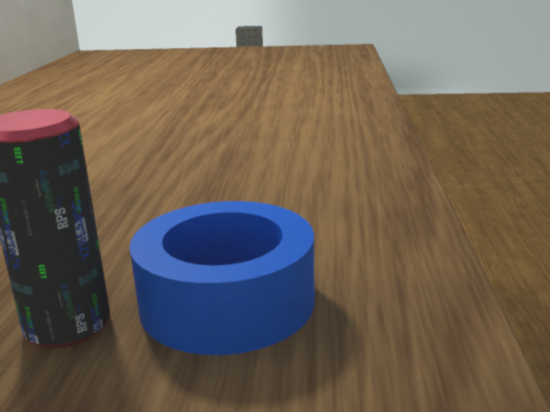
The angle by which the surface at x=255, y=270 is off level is 0 degrees.
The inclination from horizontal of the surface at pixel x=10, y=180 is 90 degrees.
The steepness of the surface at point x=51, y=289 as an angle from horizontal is 90 degrees.
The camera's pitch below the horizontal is 23 degrees.
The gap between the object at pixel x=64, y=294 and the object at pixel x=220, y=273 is 1.7 cm.
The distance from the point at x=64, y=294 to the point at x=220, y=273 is 9.0 cm.
